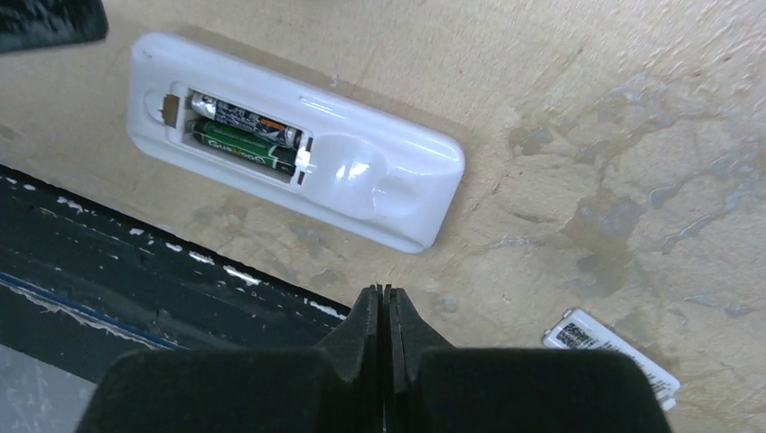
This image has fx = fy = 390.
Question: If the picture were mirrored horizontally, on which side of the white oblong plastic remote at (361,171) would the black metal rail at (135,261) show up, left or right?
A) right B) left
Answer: A

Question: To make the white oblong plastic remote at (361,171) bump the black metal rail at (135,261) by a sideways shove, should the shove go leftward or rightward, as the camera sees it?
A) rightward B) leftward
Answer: B

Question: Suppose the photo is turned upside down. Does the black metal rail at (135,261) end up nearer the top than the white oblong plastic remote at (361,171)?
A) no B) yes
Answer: B

